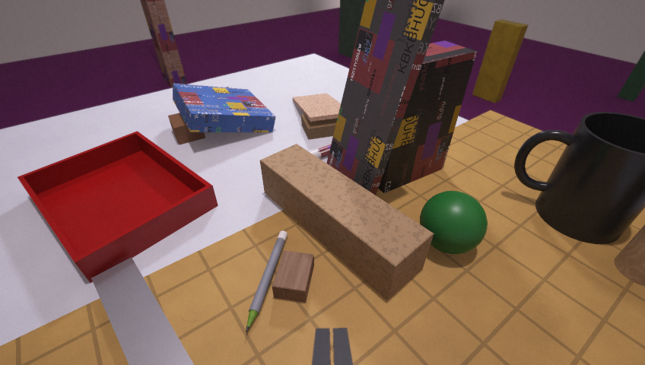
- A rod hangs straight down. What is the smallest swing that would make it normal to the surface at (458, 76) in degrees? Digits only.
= 90
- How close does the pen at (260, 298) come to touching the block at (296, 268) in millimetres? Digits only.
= 5
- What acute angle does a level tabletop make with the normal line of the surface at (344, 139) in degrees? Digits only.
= 13
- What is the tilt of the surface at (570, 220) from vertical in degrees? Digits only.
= 0
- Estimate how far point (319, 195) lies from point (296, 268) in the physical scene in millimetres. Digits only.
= 68
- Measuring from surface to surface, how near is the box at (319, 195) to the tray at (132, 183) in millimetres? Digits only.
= 52
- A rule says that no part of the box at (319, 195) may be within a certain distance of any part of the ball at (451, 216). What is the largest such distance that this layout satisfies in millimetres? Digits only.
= 13
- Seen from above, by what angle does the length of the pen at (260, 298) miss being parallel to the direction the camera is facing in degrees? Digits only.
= 11
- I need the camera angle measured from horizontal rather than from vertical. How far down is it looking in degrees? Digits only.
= 39
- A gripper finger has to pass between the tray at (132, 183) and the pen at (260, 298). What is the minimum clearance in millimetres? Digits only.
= 84
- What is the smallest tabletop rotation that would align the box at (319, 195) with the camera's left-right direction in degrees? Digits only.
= 49
